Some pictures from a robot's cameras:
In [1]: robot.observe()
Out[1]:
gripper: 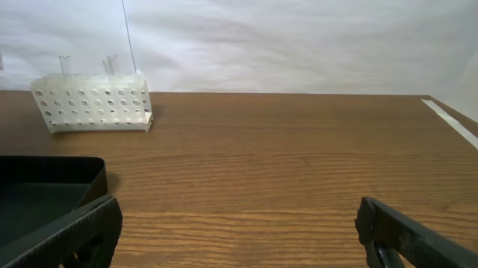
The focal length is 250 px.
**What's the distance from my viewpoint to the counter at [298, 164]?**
The range from the camera to the counter at [298, 164] is 392 millimeters.

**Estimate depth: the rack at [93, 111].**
From the lens, the rack at [93, 111] is about 425 millimeters away.

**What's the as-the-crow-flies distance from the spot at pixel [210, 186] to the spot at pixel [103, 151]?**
The estimated distance from the spot at pixel [103, 151] to the spot at pixel [210, 186] is 203 millimeters.

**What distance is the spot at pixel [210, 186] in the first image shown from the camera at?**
The range from the camera to the spot at pixel [210, 186] in the first image shown is 344 millimeters.

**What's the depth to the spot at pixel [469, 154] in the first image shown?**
The camera is separated from the spot at pixel [469, 154] in the first image shown by 430 millimeters.

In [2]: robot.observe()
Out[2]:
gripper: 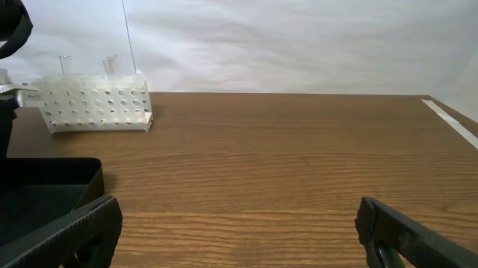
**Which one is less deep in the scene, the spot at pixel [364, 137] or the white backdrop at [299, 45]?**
Of the spot at pixel [364, 137] and the white backdrop at [299, 45], the one in front from the camera's view is the spot at pixel [364, 137].

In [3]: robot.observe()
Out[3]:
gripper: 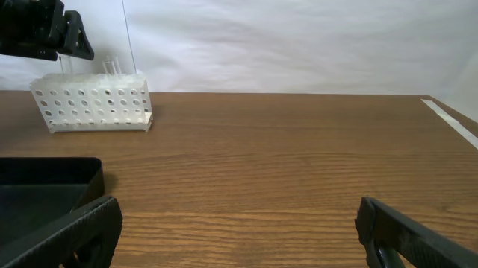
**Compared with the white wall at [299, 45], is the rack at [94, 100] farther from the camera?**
No.

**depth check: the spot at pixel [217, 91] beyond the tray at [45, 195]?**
Yes.

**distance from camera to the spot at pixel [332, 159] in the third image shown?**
Looking through the camera, the spot at pixel [332, 159] in the third image shown is about 404 millimeters away.

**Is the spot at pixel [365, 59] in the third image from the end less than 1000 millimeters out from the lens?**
Yes.

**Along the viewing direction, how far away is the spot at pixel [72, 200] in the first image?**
The camera's distance to the spot at pixel [72, 200] in the first image comes out to 313 millimeters.

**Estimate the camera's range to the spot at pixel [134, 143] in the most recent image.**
Along the camera's viewing axis, the spot at pixel [134, 143] in the most recent image is 428 millimeters out.

